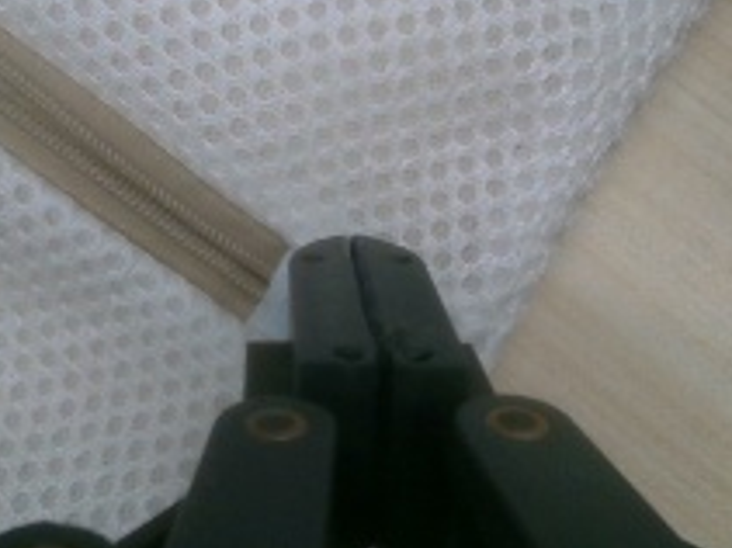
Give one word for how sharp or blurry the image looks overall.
Blurry
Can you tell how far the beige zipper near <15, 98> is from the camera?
around 109 millimetres
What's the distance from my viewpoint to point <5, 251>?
around 108 millimetres
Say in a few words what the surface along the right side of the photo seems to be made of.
Light wood or wood-look laminate
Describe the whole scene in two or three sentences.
A dark gripper with its two fingers together reaches in from the bottom of the view, over a white mesh fabric item with a beige zipper. The fabric lies on a pale, wood-grained surface that shows on the right.
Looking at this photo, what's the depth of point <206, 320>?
around 100 millimetres
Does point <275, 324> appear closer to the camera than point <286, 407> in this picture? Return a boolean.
false
